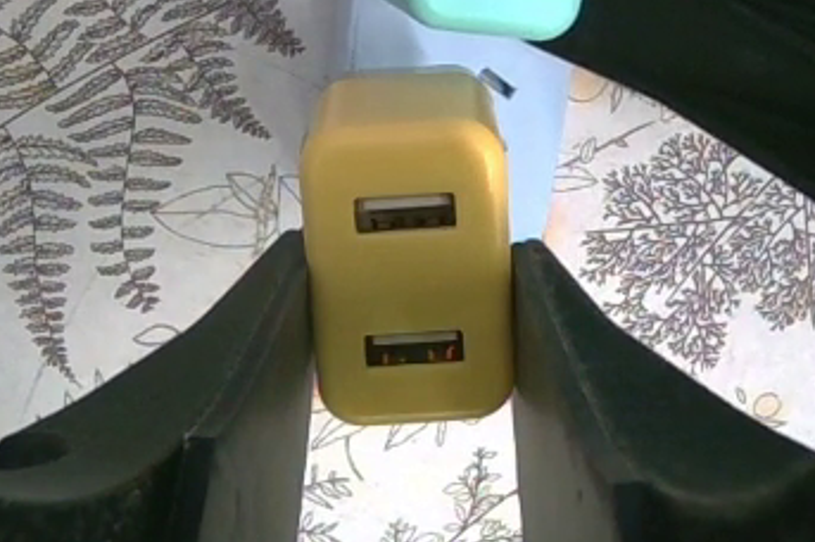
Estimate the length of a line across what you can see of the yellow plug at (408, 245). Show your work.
Real size ~ 2.5 cm
Edge pixels: (307, 251), (507, 241)
Size in pixels = sqrt((507 - 307)**2 + (251 - 241)**2) = 200 px
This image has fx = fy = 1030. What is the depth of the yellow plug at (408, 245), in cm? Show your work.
Depth = focal length * real size / size in pixels = 1030 * 2.5 / 200 = 12.9 cm
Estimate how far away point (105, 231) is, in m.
0.21
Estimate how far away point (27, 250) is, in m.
0.21
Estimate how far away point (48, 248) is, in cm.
21.0
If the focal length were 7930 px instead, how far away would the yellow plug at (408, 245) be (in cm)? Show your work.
Depth = focal length * real size / size in pixels = 7930 * 2.5 / 200 = 99.1 cm
